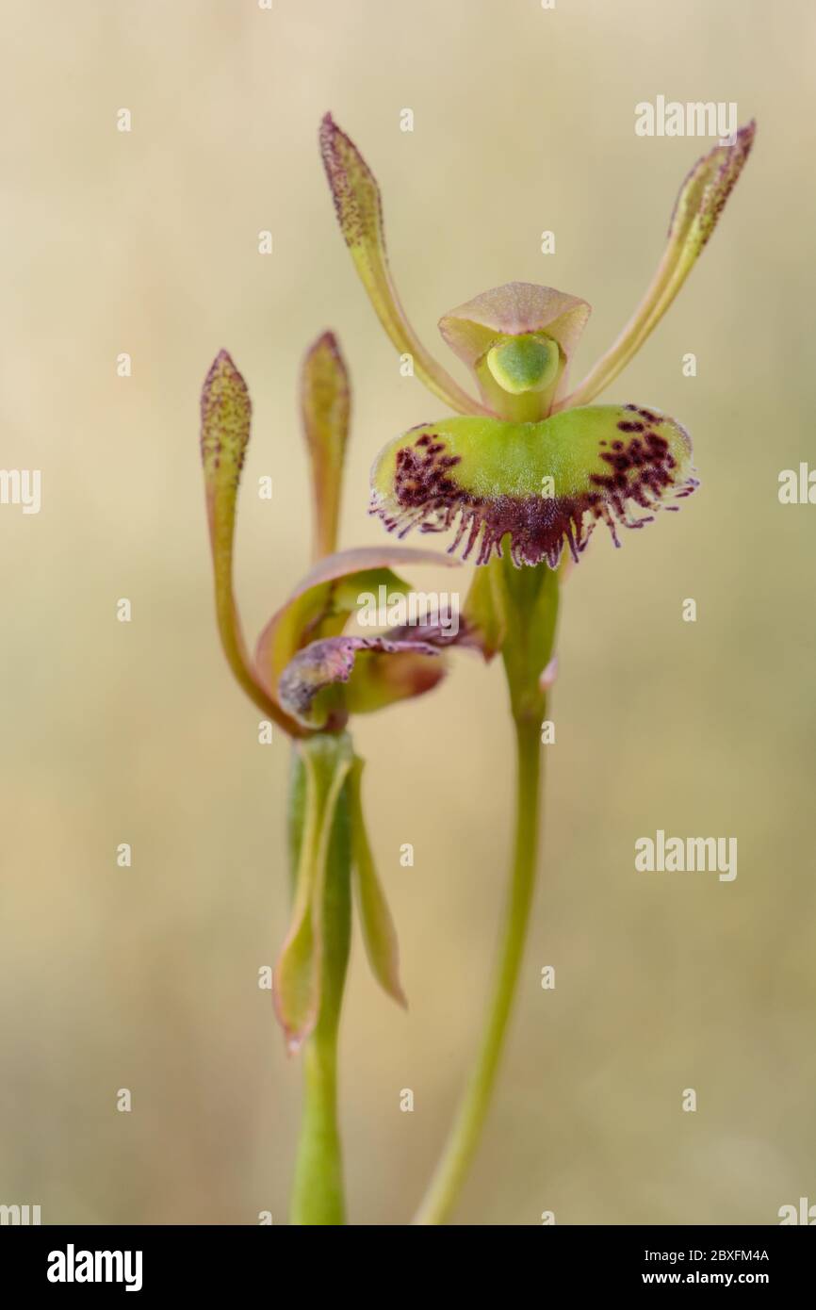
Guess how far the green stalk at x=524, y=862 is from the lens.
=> Relative to the camera, the green stalk at x=524, y=862 sits at a depth of 3.3 inches.
